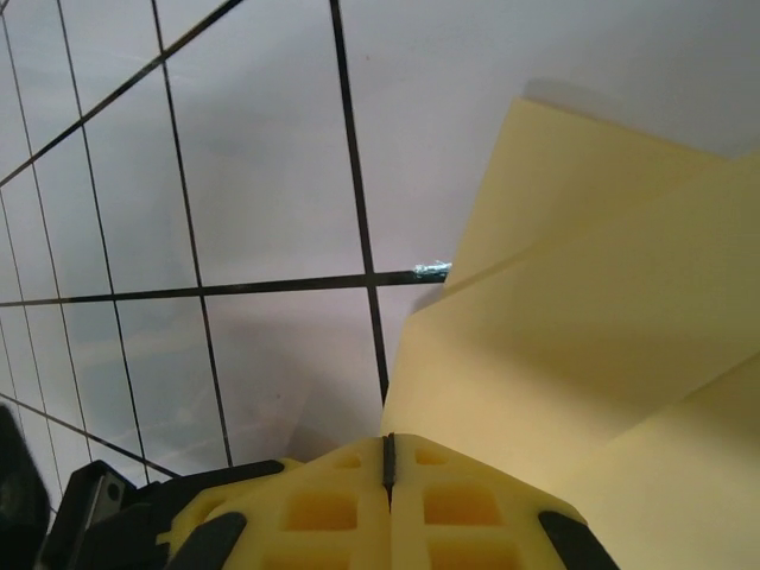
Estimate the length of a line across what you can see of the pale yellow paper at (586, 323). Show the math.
True size: about 4.1 cm
Edges: (552, 252), (635, 424)
Apparent size = sqrt((635 - 552)^2 + (424 - 252)^2) = 191 px
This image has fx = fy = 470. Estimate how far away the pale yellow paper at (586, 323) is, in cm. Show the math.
Depth = focal length * true size / apparent size = 470 * 4.1 / 191 = 10.1 cm
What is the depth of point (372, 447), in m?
0.083
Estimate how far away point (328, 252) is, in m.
0.151
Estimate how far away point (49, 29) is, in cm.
26.9
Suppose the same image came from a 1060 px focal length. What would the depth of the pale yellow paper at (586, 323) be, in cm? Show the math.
Depth = focal length * true size / apparent size = 1060 * 4.1 / 191 = 22.8 cm
